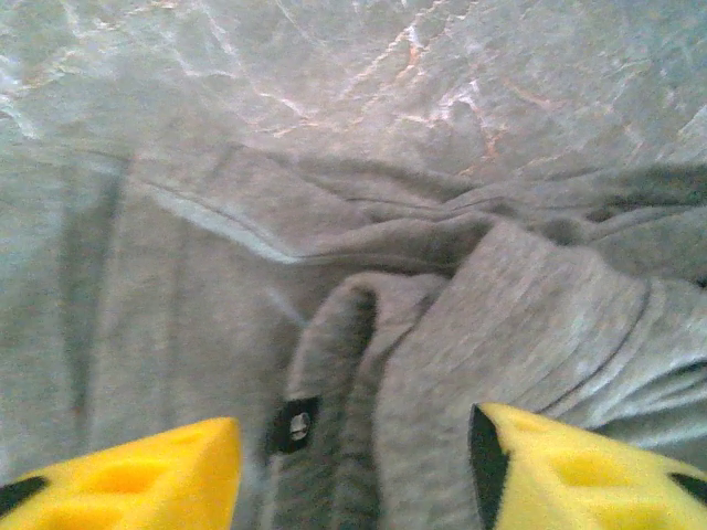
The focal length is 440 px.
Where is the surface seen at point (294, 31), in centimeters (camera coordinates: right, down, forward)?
(-1.9, -8.3, 15.3)

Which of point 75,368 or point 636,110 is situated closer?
point 75,368

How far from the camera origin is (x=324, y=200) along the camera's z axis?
0.159 m

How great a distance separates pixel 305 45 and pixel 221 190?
6.0 cm

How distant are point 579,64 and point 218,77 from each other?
0.149 metres

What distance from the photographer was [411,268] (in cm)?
15.4

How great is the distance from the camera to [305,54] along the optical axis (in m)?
0.155

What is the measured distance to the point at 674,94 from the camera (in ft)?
0.650

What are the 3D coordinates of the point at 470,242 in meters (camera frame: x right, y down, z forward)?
(0.042, -0.008, 0.149)

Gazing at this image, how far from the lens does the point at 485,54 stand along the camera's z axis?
0.173m

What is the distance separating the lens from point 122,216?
0.485 feet

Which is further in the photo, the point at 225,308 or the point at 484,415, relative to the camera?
the point at 225,308

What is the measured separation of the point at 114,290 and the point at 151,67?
77 mm

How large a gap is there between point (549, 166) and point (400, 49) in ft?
0.267

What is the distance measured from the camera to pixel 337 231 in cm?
15.3

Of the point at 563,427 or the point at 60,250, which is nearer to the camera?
the point at 563,427

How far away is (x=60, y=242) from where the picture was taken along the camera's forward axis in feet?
0.475

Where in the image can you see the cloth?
[354, 464]
